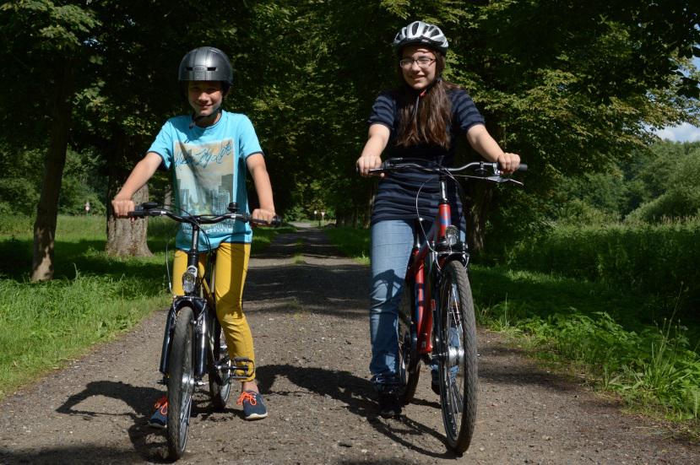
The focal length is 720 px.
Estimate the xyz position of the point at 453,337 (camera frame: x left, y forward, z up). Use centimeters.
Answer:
(-54, 375, -55)

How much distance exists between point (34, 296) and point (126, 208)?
672 cm

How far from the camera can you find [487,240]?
79.7ft

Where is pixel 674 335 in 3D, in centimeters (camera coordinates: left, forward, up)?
(-366, 811, -116)

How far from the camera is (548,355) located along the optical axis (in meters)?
6.40

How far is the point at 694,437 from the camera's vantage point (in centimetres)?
404

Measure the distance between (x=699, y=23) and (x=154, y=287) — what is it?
872cm

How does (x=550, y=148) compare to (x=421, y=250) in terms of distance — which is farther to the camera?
(x=550, y=148)

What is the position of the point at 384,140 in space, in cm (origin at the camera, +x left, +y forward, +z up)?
(-20, 419, 54)

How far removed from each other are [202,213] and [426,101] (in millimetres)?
1462

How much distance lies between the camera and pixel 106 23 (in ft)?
35.6

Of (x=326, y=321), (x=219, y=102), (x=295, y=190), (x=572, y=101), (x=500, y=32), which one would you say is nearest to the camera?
(x=219, y=102)

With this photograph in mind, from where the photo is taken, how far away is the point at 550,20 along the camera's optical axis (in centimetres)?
962

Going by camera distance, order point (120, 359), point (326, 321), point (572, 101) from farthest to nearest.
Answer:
1. point (572, 101)
2. point (326, 321)
3. point (120, 359)

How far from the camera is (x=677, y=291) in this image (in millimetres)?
11398

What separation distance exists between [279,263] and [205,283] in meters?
14.5

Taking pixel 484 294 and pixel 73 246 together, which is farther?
pixel 73 246

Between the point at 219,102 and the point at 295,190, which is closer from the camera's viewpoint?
the point at 219,102

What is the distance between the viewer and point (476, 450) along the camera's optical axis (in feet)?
12.4

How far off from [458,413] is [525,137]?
55.8 ft

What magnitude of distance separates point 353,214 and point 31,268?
1614 inches

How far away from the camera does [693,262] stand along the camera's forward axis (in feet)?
38.3

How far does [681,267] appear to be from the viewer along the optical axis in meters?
11.9
